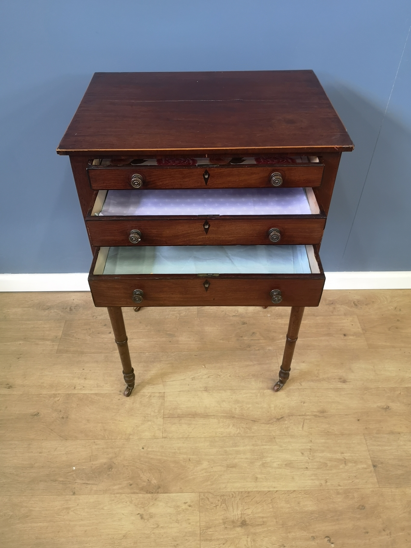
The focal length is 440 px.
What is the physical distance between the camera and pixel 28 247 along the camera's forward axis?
1.76 m

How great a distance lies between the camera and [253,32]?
4.19ft

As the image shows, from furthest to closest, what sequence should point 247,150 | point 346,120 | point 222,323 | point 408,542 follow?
point 222,323
point 346,120
point 408,542
point 247,150

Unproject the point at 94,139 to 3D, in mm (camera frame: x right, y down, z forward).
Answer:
(-265, -322, 1042)

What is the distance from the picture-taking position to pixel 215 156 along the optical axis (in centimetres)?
103

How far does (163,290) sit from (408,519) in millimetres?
942

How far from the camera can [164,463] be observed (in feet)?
4.39

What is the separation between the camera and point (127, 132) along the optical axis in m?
1.06

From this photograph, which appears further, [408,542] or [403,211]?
[403,211]

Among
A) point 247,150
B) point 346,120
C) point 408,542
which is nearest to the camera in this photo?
point 247,150

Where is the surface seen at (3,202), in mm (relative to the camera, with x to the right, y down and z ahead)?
(-754, -266, 1625)

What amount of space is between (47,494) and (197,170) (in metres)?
1.02

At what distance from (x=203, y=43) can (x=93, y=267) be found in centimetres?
74

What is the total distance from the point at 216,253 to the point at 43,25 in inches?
32.5

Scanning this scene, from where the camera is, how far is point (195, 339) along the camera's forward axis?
1.69 meters

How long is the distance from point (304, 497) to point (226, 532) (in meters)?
0.25

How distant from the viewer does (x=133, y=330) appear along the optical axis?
1.73 meters

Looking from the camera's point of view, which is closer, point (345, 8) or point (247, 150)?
point (247, 150)

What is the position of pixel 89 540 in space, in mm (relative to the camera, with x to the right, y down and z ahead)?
(-317, 727, 1189)

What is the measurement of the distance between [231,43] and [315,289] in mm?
770

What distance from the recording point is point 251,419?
1.44m

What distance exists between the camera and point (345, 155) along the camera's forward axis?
1500 millimetres

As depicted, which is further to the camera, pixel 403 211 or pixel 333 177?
pixel 403 211
